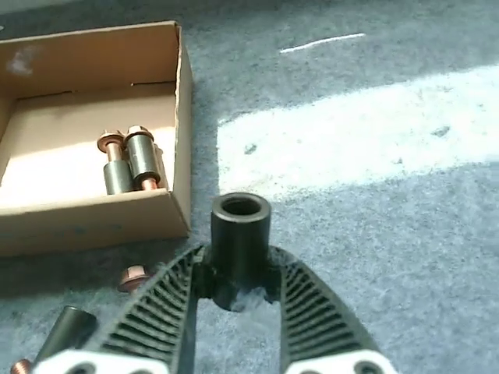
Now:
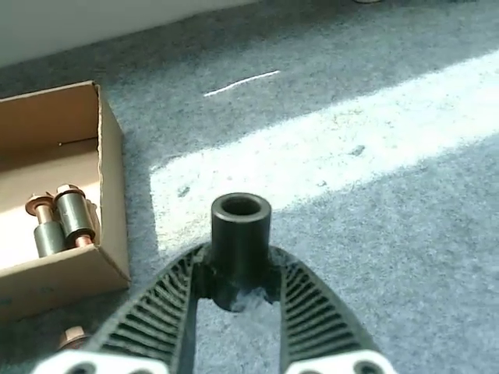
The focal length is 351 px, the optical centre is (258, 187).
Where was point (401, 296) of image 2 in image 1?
[470, 292]
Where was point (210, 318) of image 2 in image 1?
hidden
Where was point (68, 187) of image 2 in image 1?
[139, 128]
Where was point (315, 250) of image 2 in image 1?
[382, 229]
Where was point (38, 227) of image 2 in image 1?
[108, 165]
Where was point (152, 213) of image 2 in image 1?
[216, 166]
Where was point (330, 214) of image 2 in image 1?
[403, 195]
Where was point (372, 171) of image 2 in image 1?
[455, 155]
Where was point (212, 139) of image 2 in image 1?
[284, 99]
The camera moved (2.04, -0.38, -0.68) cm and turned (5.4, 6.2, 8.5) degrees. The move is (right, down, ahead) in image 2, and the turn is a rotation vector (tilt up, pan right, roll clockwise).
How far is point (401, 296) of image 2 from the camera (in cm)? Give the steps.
Match in image 1: (470, 292)
Lens distortion: small
Corrected for the turn = (470, 292) rotated by (-5.4, -6.2, -8.5) degrees = (441, 292)
Parallax in x = 441 - 401 = 40 px
Pixels from centre = 441 - 258 = 183 px
Depth = (focal length * move right - pixels from centre * move ahead) / parallax = (351 * 2.04 - 183 * (-0.68)) / 40 = (716.04 - (-124.44)) / 40 = 840.48 / 40 = 21.0 cm
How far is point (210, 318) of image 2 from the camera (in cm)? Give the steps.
Match in image 1: hidden, so can't triangulate
Depth by eye ≈ 20.9 cm
